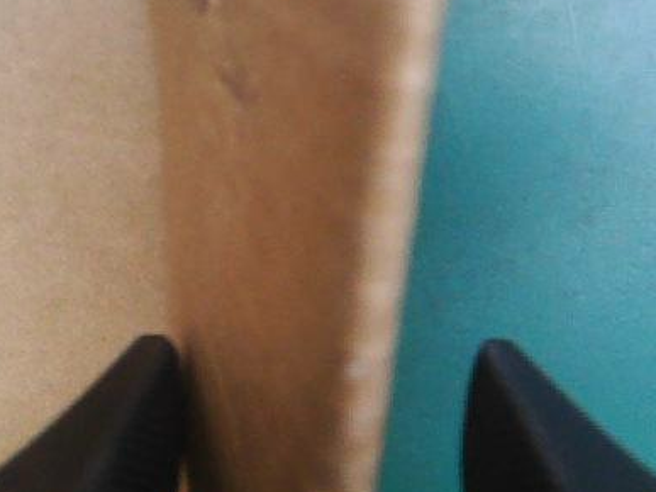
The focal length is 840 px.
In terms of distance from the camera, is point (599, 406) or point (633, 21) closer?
point (633, 21)

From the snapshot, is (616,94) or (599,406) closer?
(616,94)

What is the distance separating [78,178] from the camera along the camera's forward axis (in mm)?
161

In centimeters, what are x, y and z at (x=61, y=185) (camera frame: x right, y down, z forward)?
(-5.2, -1.2, 16.2)

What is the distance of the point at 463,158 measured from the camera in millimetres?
156

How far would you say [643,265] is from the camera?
0.529 ft

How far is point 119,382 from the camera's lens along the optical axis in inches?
4.06

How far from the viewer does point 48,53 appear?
152 mm

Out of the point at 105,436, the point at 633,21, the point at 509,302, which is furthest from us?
the point at 509,302

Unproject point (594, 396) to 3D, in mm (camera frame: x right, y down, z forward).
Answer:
(53, 30, 173)

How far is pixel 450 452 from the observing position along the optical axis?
18.1cm

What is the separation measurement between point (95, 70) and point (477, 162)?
2.86 inches

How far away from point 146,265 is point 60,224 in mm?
19

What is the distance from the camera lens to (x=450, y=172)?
0.157 metres

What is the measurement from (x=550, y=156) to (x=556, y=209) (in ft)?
0.034

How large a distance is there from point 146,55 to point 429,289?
70mm

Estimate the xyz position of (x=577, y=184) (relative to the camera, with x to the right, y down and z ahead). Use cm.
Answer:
(4.6, -1.2, 15.6)

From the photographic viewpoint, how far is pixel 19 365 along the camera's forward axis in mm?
178

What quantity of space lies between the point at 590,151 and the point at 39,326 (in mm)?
114

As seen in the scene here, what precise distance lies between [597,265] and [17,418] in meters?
0.124

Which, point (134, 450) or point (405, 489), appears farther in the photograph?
point (405, 489)

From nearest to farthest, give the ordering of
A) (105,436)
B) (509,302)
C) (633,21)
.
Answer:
1. (105,436)
2. (633,21)
3. (509,302)

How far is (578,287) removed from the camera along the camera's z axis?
0.538 ft
